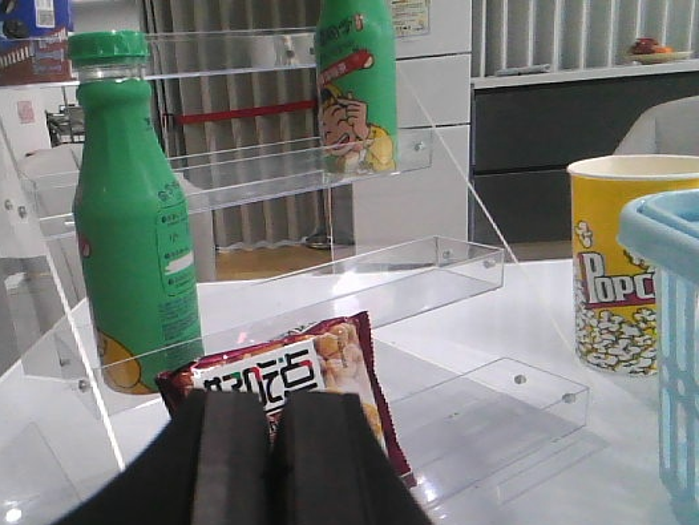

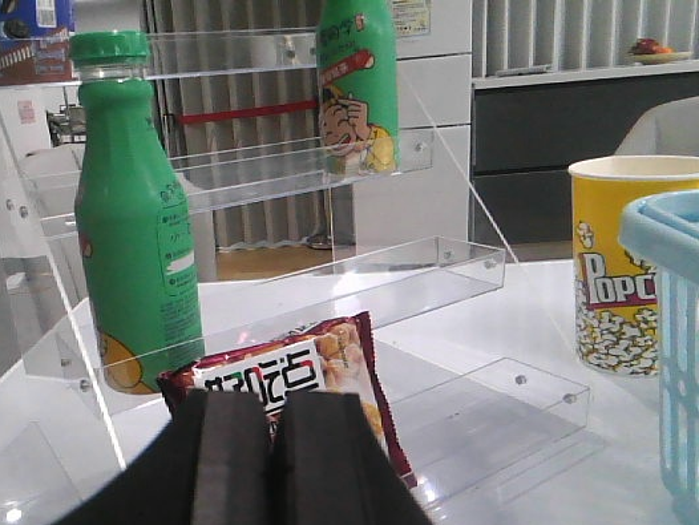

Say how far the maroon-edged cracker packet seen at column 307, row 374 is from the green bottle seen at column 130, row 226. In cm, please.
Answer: 13.4
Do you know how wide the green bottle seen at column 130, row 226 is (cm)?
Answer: 6.4
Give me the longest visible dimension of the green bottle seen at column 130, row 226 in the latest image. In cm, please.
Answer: 19.9
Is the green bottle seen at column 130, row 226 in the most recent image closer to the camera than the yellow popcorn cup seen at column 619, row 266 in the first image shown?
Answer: Yep.
